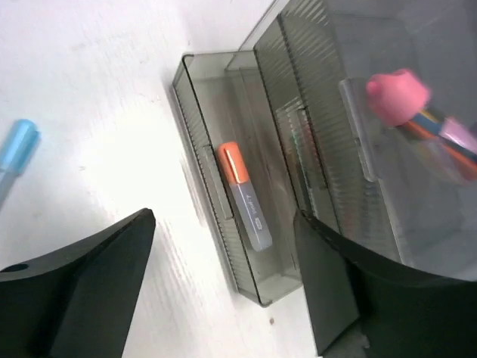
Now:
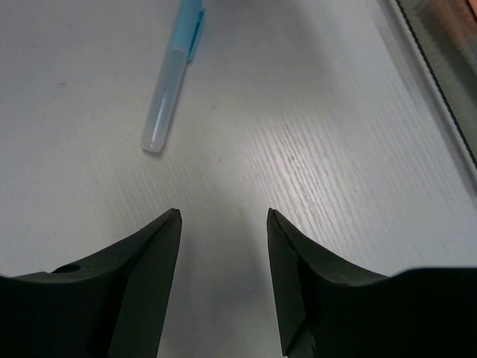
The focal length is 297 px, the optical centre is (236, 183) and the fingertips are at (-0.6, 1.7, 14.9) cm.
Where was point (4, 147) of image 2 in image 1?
out of view
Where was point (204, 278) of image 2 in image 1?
out of view
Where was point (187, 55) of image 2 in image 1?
[14, 172]
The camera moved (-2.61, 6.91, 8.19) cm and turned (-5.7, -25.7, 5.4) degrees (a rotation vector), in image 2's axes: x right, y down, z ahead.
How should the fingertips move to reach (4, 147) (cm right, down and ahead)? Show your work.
Match in image 1: out of view, so can't triangulate
Depth ≈ 23.0 cm
Right of the camera ≈ -18.2 cm
Down from the camera ≈ -2.8 cm
From the fingertips = (right, down, depth) - fingertips = (-18.2, -2.8, 23.0) - (-0.6, 1.7, 14.9) = (-17.6, -4.5, 8.1) cm
Between the fingers? no
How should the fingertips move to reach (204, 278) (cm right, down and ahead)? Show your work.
Match in image 1: out of view, so can't triangulate
Depth ≈ 21.6 cm
Right of the camera = (x - centre x) · depth / focal length = (204 - 236) · 21.6 / 297 = -2.3 cm
Down from the camera = (y - centre y) · depth / focal length = (278 - 183) · 21.6 / 297 = 6.9 cm
From the fingertips = (right, down, depth) - fingertips = (-2.3, 6.9, 21.6) - (-0.6, 1.7, 14.9) = (-1.7, 5.2, 6.7) cm
Between the fingers? no
